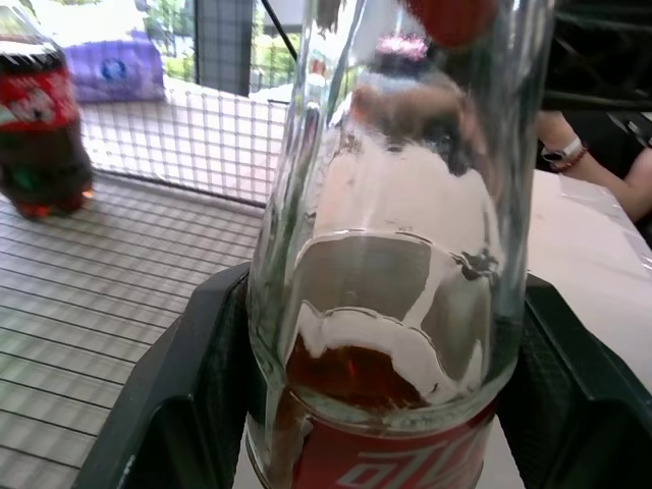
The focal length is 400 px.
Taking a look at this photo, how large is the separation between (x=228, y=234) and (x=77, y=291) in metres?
0.105

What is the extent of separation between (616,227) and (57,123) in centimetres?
47.7

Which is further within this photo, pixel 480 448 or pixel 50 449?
pixel 50 449

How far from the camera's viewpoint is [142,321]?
0.231 meters

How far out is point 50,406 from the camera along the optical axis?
0.185 meters

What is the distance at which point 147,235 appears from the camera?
0.295 metres

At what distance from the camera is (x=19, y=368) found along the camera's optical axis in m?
0.199

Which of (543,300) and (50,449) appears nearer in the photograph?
(543,300)

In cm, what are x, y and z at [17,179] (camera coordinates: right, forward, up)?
(-21.3, 27.8, 4.6)

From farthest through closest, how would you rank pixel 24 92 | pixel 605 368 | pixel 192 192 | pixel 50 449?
pixel 192 192 → pixel 24 92 → pixel 50 449 → pixel 605 368

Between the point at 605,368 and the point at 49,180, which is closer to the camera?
the point at 605,368

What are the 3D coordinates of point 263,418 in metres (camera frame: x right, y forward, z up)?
(-0.011, 0.069, -0.029)

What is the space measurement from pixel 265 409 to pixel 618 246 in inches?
15.39

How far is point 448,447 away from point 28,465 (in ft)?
0.599

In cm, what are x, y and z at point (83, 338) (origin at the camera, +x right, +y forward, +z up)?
(-13.0, 21.6, -5.0)

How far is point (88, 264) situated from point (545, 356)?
275 millimetres

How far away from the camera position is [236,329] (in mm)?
70

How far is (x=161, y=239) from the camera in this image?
0.962 ft

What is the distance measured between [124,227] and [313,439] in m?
0.282

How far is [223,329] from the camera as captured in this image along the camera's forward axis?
0.067 m

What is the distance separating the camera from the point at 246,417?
76 millimetres

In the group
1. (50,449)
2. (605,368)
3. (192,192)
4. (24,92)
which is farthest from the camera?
(192,192)

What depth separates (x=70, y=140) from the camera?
28.9 cm
